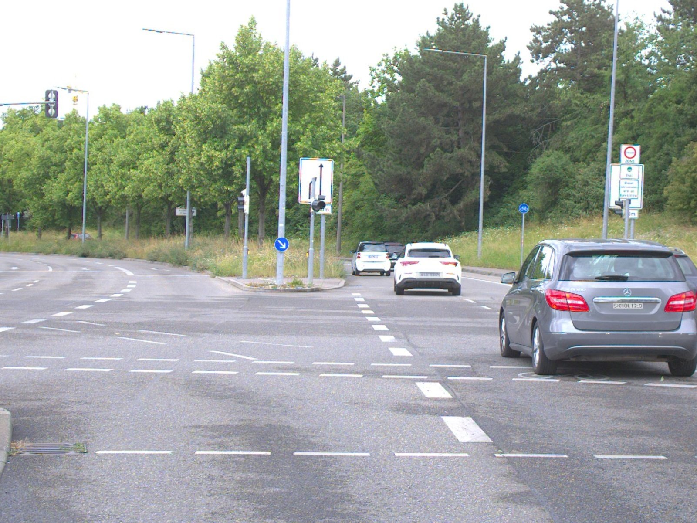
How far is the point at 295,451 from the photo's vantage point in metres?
10.4

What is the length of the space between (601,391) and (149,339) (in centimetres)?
890

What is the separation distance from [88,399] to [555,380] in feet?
17.6

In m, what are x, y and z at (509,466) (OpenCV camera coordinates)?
(1.06, 1.34, 9.81)

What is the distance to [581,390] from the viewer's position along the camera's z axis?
1507 centimetres

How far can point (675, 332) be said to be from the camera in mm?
15519

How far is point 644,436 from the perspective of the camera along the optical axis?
11.5 m

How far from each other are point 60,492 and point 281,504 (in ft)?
4.53

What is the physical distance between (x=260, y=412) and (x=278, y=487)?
11.9 ft

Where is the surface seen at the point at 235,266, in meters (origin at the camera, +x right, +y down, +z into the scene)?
(-4.14, 0.19, 54.31)

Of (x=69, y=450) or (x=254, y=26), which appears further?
(x=254, y=26)

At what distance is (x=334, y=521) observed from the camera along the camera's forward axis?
7.99m

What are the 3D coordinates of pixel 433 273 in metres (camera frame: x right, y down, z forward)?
(2.28, 0.32, 39.87)

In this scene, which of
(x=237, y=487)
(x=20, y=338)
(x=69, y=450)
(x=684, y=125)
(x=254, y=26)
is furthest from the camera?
(x=684, y=125)

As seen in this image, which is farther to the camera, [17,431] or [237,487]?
[17,431]

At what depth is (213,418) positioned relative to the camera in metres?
12.2

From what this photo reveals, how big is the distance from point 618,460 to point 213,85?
207 ft

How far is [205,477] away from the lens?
9324 mm

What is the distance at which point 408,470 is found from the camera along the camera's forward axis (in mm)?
9667

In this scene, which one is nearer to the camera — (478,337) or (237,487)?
(237,487)

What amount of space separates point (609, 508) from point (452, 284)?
104 ft

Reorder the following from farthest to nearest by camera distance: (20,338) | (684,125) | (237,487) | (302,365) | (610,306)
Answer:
1. (684,125)
2. (20,338)
3. (302,365)
4. (610,306)
5. (237,487)

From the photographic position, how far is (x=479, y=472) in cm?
973
